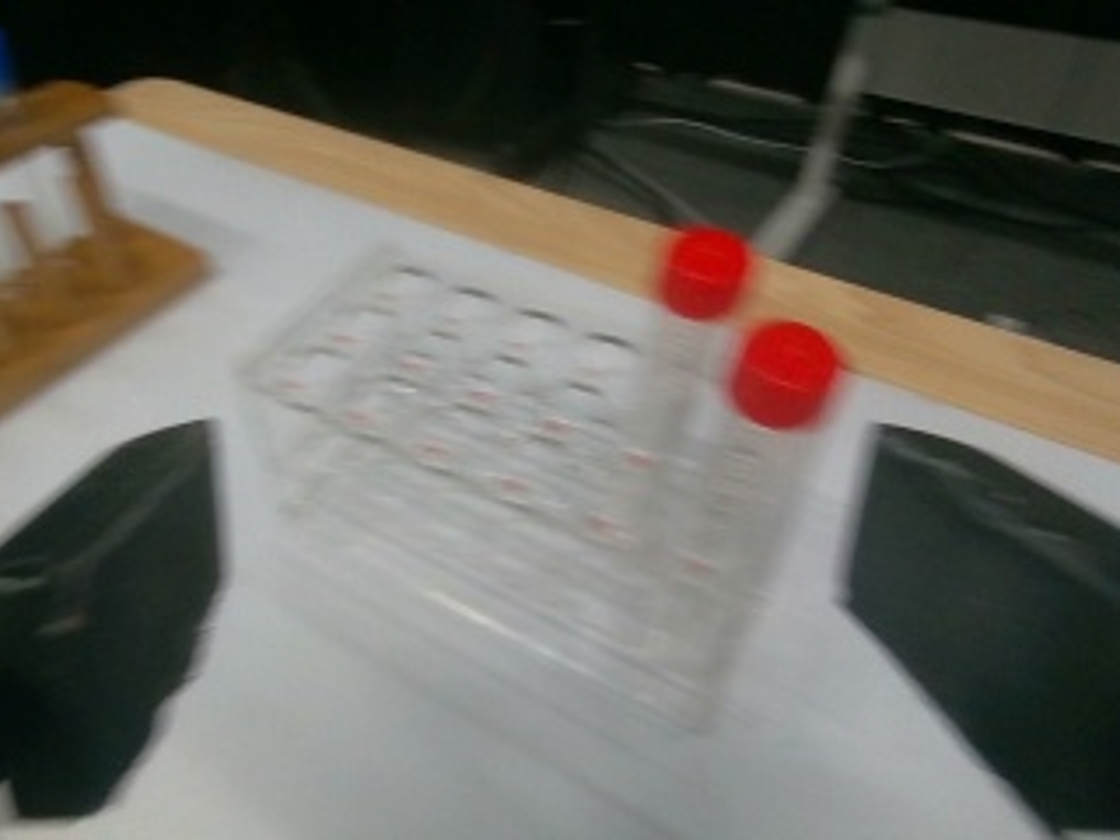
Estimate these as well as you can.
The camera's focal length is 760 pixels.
> Tell me the width of the red screw cap at <789, 365> in the real world. (Unit: millimetres)
Approximately 17 millimetres.
> depth of the red screw cap at <789, 365>
(Unit: millimetres)
Estimated at 138 millimetres.
